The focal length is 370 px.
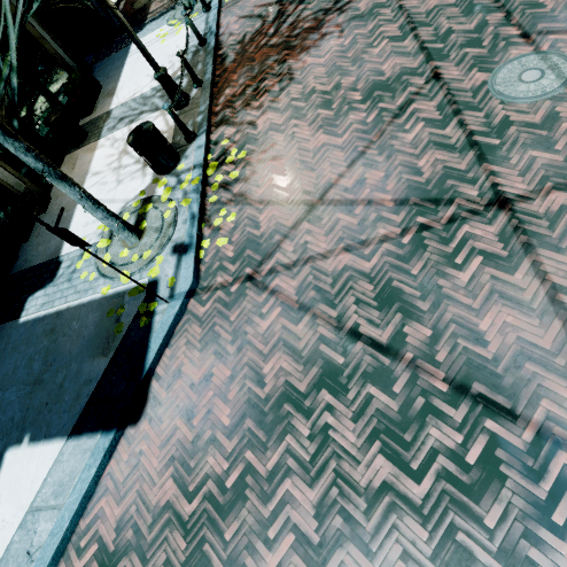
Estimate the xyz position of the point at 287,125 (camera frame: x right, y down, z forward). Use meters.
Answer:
(0.08, -2.96, 6.74)

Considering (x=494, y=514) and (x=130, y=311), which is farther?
(x=130, y=311)

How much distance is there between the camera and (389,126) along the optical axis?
18.6ft

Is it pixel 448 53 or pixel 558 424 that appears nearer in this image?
pixel 558 424

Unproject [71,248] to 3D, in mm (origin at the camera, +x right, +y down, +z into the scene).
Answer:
(-4322, -729, 7505)

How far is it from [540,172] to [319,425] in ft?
12.9

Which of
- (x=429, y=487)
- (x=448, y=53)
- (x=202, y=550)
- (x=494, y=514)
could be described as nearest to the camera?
(x=494, y=514)

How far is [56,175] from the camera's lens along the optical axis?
5.31 metres

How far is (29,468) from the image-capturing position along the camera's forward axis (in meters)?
5.24

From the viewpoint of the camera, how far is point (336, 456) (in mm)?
3832

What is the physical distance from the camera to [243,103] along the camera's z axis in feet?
25.3

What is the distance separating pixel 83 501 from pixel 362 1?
10.2 meters

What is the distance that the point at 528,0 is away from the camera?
5717mm

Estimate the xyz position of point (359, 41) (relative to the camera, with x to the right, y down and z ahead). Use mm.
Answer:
(1509, -4781, 7062)

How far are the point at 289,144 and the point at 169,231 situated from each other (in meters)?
2.64

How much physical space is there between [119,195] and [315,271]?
504 cm

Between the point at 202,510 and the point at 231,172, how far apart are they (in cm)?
524

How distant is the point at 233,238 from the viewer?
593 centimetres

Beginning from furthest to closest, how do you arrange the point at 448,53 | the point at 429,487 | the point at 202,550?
the point at 448,53 → the point at 202,550 → the point at 429,487

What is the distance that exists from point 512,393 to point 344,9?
8.35 metres

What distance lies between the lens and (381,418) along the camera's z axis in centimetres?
382

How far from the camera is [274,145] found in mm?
6621

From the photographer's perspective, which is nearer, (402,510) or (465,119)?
(402,510)
